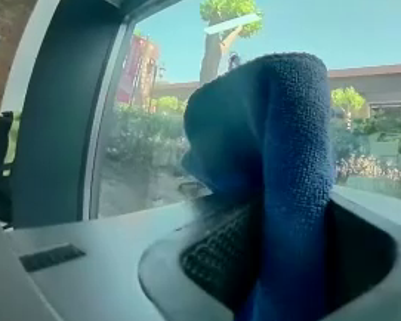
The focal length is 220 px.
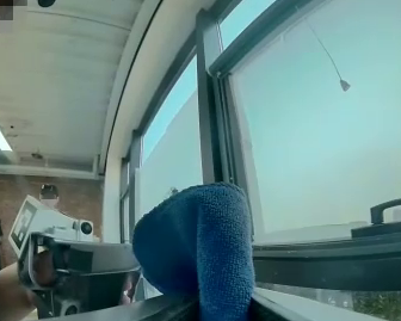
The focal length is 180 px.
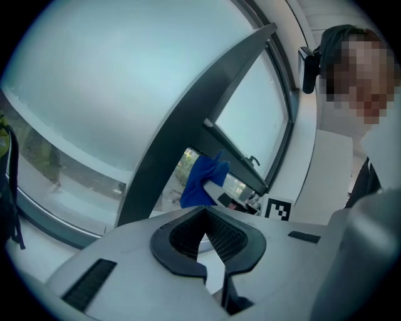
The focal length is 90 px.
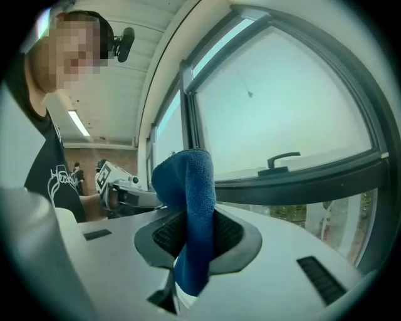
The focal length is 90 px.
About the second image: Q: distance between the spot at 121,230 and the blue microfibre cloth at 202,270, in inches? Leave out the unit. 126.6
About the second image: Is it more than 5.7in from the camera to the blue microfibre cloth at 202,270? no
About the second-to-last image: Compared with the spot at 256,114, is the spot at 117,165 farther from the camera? no
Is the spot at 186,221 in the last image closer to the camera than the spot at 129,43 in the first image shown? yes
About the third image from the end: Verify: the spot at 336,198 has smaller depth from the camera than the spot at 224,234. no
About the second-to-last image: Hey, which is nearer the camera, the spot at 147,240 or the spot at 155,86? spot at 147,240
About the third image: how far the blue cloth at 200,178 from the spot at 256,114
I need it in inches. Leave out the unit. 21.7
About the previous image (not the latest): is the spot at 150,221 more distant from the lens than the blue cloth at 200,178 no
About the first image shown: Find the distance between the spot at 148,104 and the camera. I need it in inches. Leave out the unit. 13.9
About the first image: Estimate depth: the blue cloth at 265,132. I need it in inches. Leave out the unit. 3.7
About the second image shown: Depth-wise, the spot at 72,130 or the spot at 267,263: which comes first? spot at 267,263
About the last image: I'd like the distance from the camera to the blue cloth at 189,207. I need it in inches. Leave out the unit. 3.3
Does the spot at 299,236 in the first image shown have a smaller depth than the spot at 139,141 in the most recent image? yes
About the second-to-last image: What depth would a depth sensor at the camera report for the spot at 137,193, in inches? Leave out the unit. 7.9
